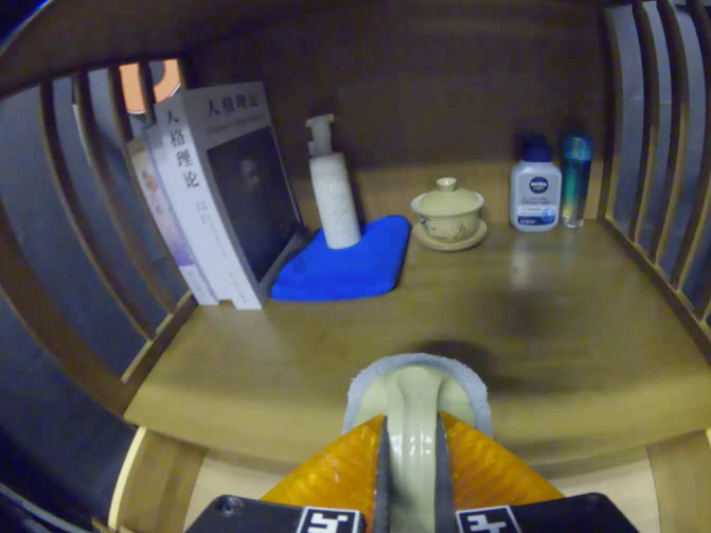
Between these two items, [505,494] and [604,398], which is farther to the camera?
[604,398]

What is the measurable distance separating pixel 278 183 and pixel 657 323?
460 mm

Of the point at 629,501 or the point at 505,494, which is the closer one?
the point at 505,494

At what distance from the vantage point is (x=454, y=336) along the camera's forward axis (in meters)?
0.268

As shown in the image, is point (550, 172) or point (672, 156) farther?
point (550, 172)

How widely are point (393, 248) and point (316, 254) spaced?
0.093 meters

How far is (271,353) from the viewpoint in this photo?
0.978ft

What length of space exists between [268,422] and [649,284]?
1.262 ft

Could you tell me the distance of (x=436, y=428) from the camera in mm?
111

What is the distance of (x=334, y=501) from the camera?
0.226 feet

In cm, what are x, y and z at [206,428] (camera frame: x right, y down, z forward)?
(-13.0, 14.6, 22.9)

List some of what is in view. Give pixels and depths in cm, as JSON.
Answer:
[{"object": "lidded tea bowl", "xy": [450, 213], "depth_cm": 35.1}, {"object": "wooden countertop", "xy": [576, 321], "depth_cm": 24.3}, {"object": "blue cloth", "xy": [348, 262], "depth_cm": 37.9}, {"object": "pump bottle", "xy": [334, 188], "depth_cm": 39.9}]

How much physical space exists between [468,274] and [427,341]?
4.44 inches

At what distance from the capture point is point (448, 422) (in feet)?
0.375

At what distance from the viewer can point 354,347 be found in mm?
283

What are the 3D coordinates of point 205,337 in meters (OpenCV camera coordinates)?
(-0.168, 0.085, 0.341)

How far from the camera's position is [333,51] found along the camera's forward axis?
0.336 meters

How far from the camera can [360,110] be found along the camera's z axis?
38.0cm
